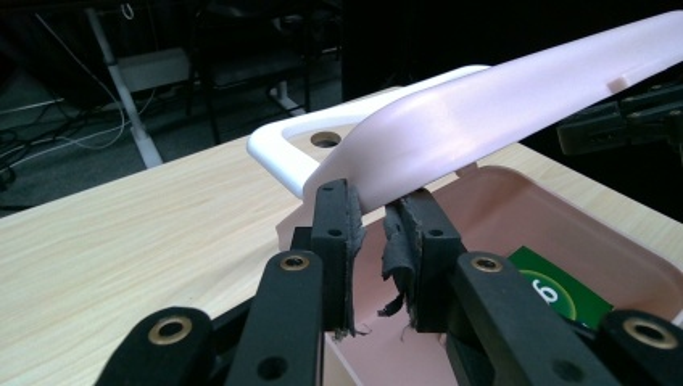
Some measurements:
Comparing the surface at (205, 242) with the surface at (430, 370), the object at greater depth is the surface at (205, 242).
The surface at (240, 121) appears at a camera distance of 1795 millimetres.
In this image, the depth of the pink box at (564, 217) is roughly 275 millimetres.
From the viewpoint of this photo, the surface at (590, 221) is 260 millimetres away.
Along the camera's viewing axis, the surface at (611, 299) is 268 millimetres out.
